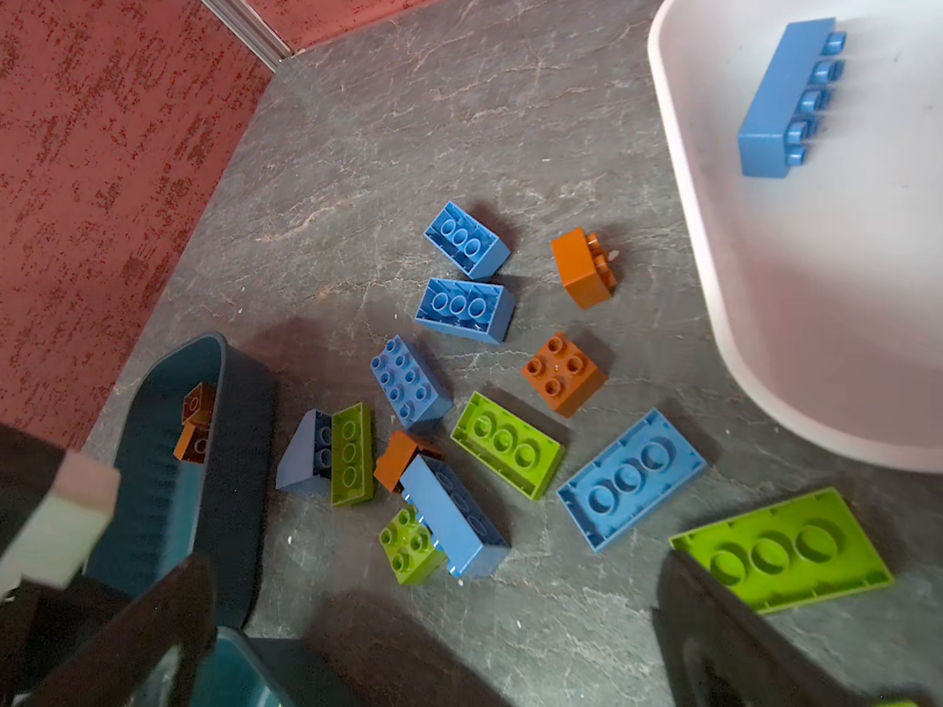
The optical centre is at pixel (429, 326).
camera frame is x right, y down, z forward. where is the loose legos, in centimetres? (-1.1, 3.6, 31.1)
